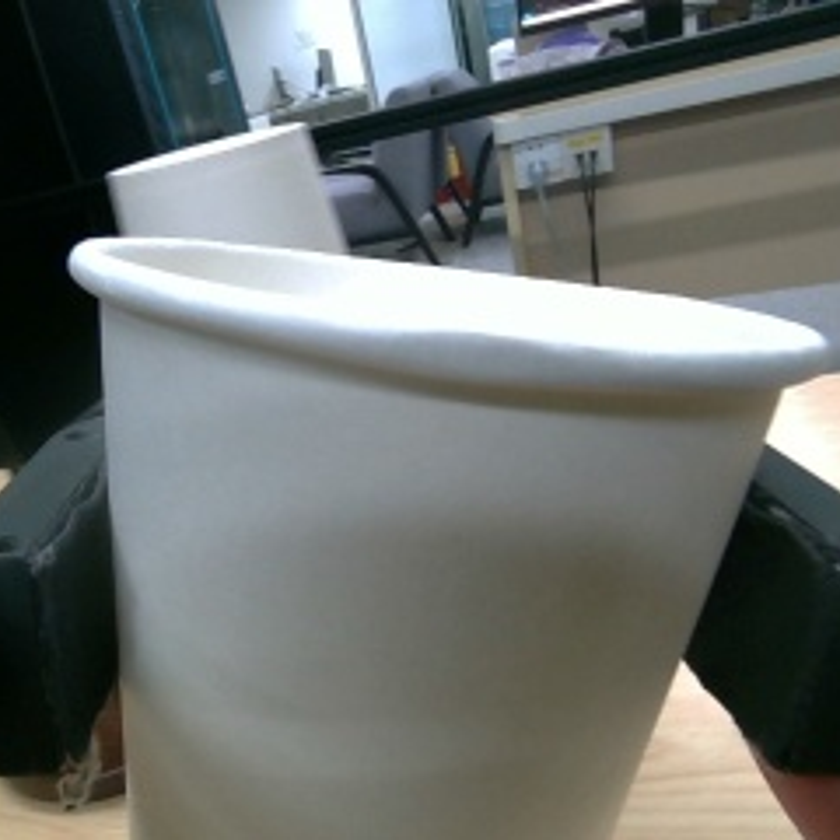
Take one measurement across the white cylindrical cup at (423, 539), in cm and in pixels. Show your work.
Physical span: about 5.5 cm
Edge pixels: (117, 539), (722, 539)
Span in pixels = 722 - 117 = 605 px
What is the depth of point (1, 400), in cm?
140.4
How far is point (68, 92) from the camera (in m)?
1.243
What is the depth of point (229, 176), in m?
0.187
